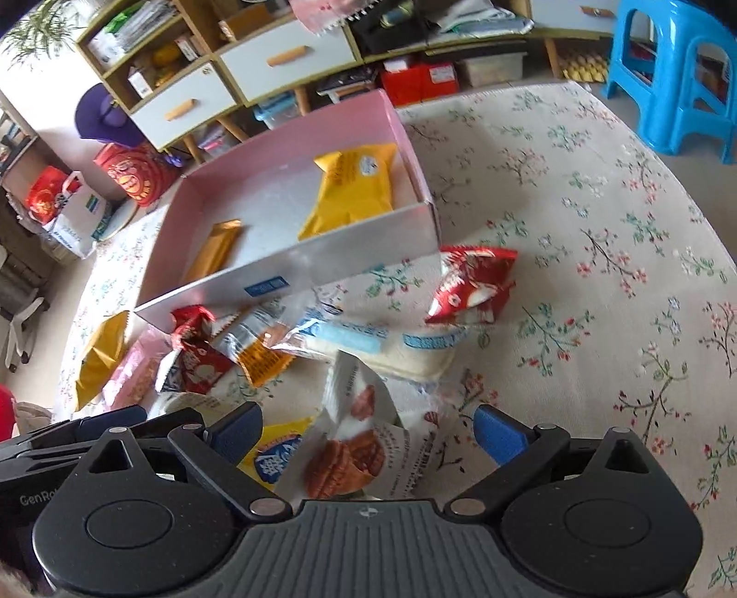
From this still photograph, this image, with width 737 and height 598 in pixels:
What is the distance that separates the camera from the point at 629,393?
149 mm

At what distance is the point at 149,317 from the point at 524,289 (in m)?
0.289

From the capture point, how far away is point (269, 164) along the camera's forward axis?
344 millimetres

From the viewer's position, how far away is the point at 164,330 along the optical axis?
0.886ft

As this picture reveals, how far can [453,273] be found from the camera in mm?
182

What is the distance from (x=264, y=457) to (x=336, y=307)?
0.110 metres

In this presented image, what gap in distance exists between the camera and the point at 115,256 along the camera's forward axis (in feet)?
1.363

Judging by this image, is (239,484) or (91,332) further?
(91,332)

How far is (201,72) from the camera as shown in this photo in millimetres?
730

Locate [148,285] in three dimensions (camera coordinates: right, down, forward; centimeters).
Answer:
(-20.1, -3.6, 26.2)

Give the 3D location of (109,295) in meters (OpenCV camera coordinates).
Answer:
(-0.363, -0.042, 0.374)

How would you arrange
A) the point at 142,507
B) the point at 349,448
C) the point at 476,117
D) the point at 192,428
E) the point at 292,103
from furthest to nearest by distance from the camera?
the point at 292,103
the point at 476,117
the point at 349,448
the point at 192,428
the point at 142,507

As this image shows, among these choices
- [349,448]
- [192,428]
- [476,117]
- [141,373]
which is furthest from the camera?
[476,117]

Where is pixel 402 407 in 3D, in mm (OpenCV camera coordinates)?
(18, 46, 187)

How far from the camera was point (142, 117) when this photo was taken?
0.808 metres

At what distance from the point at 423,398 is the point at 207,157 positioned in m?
1.305

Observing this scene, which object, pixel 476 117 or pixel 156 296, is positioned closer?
pixel 156 296

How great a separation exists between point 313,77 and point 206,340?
95.9 cm

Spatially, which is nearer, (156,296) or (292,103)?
(156,296)

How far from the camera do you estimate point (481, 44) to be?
2.317 feet

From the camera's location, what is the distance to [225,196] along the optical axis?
350 millimetres

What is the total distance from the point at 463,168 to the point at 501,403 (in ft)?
0.654

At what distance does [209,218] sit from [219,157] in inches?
2.82
